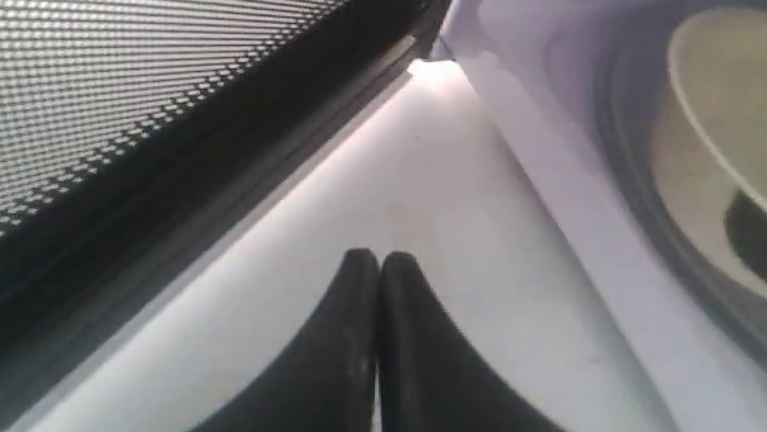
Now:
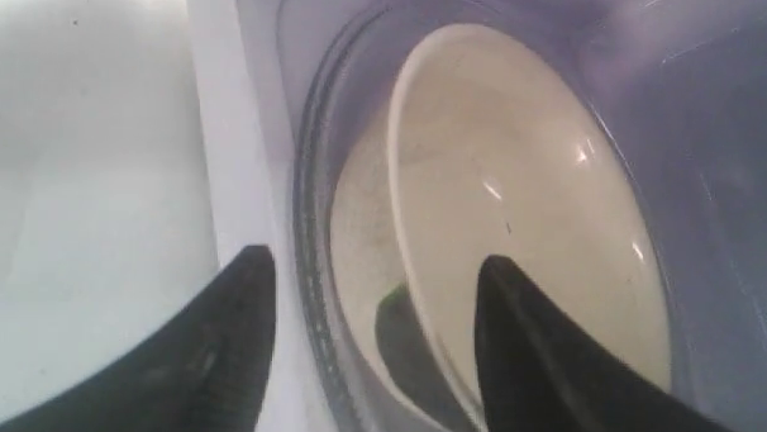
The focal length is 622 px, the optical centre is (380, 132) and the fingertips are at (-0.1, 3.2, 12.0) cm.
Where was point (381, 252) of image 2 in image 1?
[709, 179]
